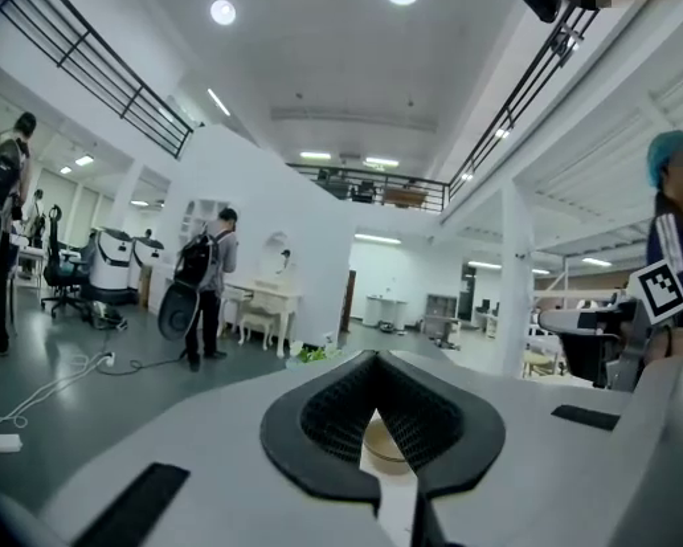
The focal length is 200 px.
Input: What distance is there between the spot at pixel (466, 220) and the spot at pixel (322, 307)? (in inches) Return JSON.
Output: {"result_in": 113.1}
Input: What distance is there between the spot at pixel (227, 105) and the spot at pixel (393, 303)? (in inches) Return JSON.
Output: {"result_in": 250.5}
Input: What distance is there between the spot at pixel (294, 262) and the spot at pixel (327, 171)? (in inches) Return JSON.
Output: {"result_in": 120.7}
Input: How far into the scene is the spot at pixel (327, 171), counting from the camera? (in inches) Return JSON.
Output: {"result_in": 184.1}
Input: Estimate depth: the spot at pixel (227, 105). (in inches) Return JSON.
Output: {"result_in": 143.9}
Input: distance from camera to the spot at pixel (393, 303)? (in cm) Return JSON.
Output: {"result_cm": 463.2}
